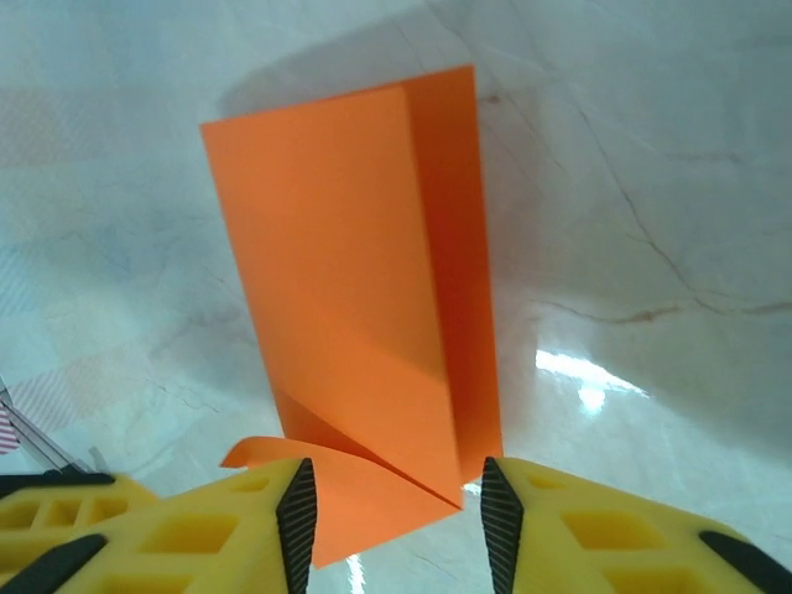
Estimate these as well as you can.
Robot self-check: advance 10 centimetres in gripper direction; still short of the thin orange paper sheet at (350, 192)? No.
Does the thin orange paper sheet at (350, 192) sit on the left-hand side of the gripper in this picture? Yes.
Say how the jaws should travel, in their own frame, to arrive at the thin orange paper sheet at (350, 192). 1.1 centimetres to the left / 4.4 centimetres up / 4.6 centimetres forward.
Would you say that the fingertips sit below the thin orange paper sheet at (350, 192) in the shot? Yes.
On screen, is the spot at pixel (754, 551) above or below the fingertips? Below.
